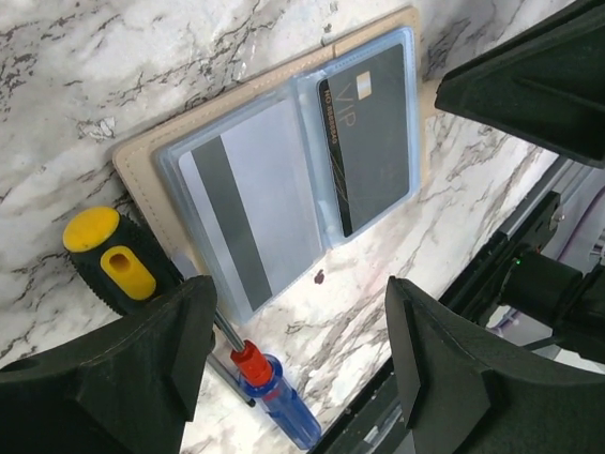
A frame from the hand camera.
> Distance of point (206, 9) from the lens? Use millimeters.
144 millimeters
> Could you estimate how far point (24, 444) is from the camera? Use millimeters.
57 millimeters
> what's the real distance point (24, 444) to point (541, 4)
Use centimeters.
35.3 centimeters
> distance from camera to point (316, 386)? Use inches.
11.2 inches
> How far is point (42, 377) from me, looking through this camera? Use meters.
0.061 meters
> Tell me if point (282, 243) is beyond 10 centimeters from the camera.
Yes
